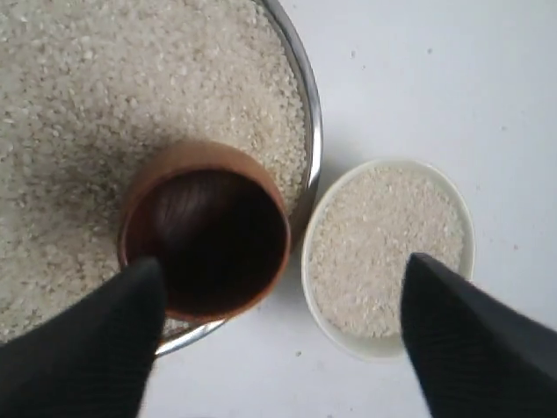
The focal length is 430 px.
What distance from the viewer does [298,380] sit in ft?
0.995

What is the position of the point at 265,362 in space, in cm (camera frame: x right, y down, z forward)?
(-0.8, 10.1, 29.2)

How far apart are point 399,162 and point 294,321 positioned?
12.7 centimetres

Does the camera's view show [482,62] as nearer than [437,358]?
No

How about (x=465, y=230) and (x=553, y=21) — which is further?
(x=553, y=21)

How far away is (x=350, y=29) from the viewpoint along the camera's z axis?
0.296 m

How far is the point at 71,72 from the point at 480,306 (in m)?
0.189

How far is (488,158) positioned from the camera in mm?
358

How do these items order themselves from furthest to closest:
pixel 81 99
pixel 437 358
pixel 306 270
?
pixel 306 270
pixel 81 99
pixel 437 358

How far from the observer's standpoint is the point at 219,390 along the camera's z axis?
281 millimetres

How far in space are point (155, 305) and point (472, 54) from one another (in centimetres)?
32.8

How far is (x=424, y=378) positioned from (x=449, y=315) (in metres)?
0.021

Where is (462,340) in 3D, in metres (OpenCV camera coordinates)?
(0.039, 0.028, 0.094)

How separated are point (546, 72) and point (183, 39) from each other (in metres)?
0.325

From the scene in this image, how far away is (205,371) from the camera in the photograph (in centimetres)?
27.6

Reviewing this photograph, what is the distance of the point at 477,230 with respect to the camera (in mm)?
360

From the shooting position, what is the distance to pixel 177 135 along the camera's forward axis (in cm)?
22.4

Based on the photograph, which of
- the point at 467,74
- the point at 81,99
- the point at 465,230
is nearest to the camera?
the point at 81,99

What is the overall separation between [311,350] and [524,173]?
0.787 ft

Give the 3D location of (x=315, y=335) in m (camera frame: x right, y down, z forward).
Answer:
(0.026, 0.088, 0.306)

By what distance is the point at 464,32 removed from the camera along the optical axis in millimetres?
336

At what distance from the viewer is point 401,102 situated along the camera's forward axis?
31.8cm

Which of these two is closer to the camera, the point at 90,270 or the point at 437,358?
the point at 437,358
